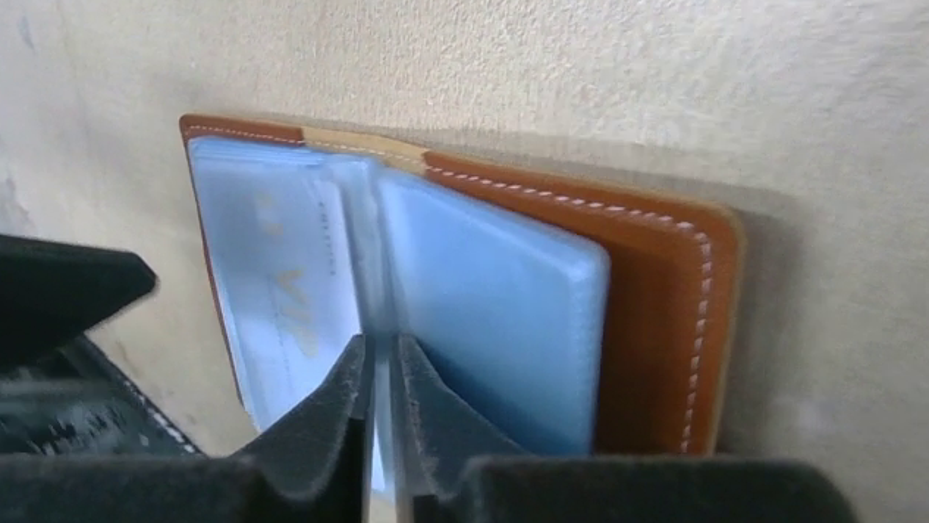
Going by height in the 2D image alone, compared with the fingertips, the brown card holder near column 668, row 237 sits higher.
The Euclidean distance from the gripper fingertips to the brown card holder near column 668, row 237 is 75 millimeters.
